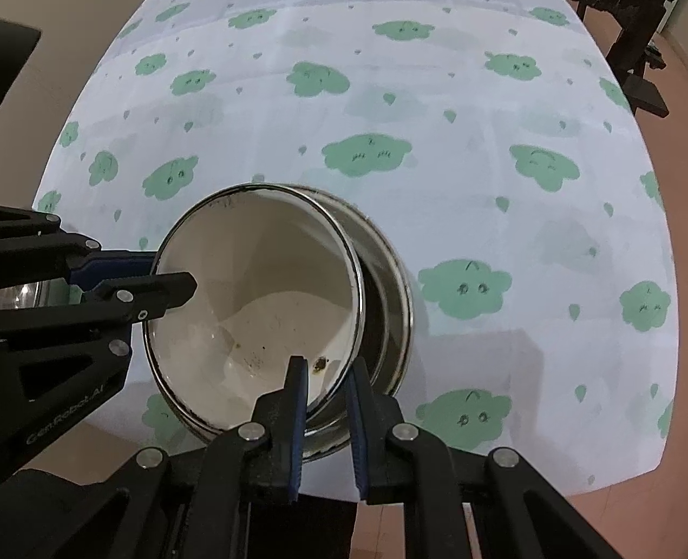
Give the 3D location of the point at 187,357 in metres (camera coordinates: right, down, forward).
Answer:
(-0.079, 0.040, 0.151)

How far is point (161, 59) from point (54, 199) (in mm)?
246

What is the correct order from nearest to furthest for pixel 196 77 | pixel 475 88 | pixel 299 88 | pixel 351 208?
pixel 351 208, pixel 475 88, pixel 299 88, pixel 196 77

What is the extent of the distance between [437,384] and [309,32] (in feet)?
1.264

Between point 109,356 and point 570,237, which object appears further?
point 570,237

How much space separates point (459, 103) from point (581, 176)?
130 mm

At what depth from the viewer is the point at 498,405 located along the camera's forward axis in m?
0.206

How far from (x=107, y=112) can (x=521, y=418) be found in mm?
578

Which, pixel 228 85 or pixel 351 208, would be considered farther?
pixel 228 85

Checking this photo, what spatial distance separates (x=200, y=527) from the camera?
0.144ft

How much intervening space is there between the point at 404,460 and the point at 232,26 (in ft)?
1.607

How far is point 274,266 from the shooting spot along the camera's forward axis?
169 millimetres

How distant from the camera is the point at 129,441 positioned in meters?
0.216

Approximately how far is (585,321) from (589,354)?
2.7 cm

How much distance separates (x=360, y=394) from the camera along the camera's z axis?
0.319 feet

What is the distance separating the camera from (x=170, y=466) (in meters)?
0.063

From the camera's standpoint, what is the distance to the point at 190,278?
0.149m

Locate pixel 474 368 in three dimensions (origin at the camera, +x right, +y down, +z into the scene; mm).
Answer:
(92, 62, 215)

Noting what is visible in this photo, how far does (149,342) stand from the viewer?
139 mm

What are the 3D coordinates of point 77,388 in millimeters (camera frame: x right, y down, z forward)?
(-72, 30, 65)

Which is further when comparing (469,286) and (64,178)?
(64,178)

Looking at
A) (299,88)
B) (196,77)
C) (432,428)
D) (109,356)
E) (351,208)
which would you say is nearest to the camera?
(109,356)

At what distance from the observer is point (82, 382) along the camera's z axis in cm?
6.8
